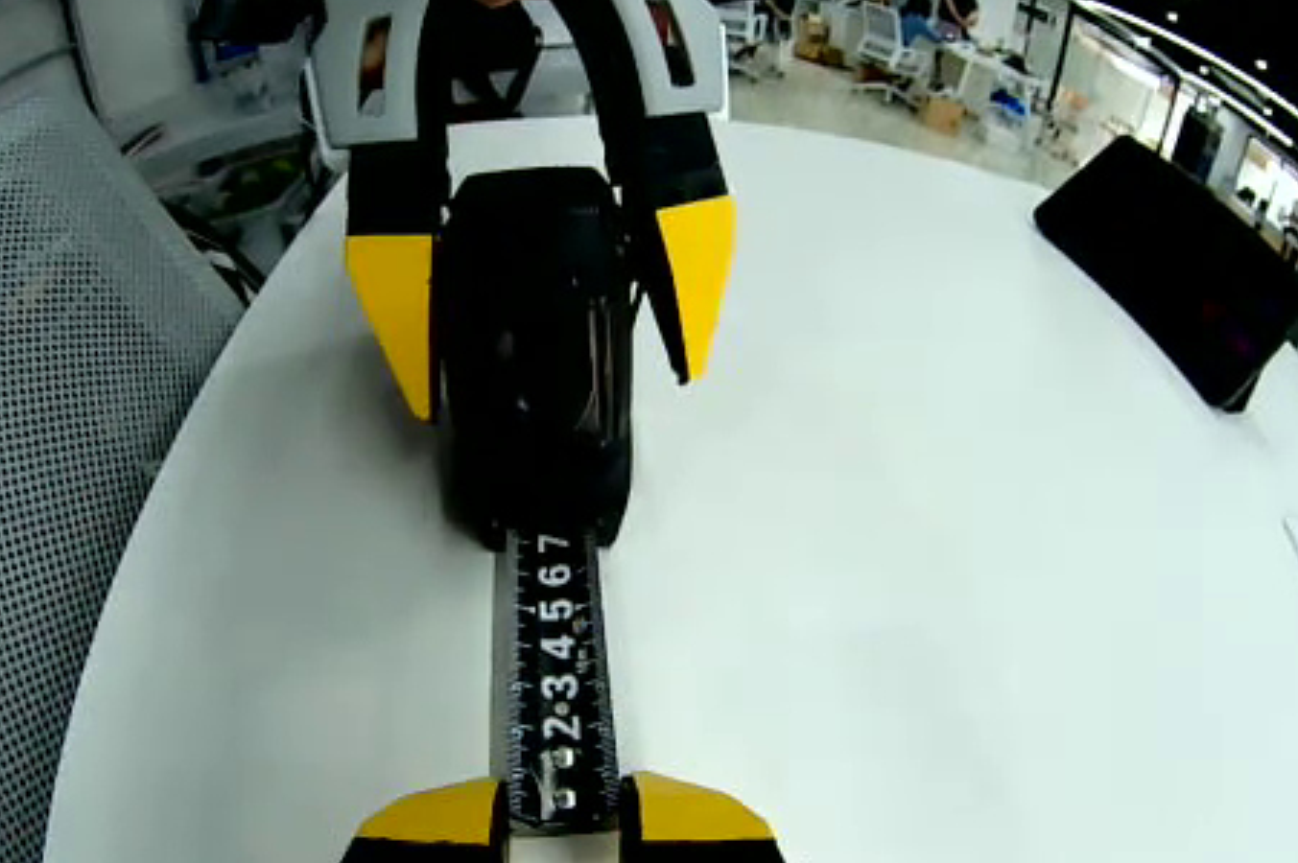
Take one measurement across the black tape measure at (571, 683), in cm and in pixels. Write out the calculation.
True span ≈ 2.3 cm
Opposite edges: (507, 683), (608, 683)
Span in the image = 608 − 507 = 101 px
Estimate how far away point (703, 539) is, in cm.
16.8
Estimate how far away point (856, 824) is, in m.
0.115
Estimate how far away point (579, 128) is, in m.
0.436
